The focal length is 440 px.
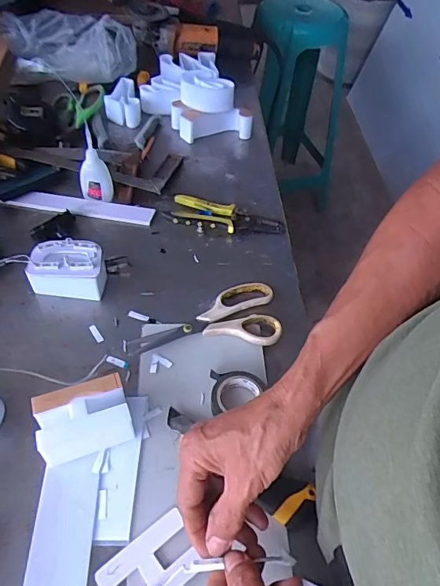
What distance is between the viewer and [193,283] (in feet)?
1.890

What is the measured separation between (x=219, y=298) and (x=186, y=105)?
38.2 centimetres

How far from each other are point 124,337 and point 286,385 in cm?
24.1

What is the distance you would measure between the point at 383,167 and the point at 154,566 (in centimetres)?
188.8

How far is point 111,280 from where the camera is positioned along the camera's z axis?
569mm

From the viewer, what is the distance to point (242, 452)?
0.323 m

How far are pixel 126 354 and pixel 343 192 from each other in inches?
60.01

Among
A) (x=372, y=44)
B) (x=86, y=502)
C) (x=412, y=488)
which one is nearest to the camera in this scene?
(x=412, y=488)

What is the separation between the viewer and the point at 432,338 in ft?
0.938

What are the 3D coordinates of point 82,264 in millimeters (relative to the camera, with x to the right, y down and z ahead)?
(-162, -34, 519)

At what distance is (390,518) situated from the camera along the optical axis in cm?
23.8

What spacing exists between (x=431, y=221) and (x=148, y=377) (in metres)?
0.315

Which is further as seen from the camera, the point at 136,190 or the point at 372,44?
the point at 372,44

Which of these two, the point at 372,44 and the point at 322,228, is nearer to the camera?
the point at 322,228

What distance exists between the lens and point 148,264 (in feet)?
1.934

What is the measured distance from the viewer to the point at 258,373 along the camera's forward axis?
0.493m

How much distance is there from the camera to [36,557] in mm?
374

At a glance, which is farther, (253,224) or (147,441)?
(253,224)

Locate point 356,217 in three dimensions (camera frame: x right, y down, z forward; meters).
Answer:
(0.566, -0.315, 1.838)

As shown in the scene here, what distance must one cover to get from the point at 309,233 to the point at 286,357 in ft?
4.182

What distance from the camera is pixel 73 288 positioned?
1.753 ft

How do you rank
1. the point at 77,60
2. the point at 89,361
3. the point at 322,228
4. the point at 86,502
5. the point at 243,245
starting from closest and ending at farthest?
1. the point at 86,502
2. the point at 89,361
3. the point at 243,245
4. the point at 77,60
5. the point at 322,228

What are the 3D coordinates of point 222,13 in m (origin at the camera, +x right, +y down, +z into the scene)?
(0.007, -0.668, 1.060)
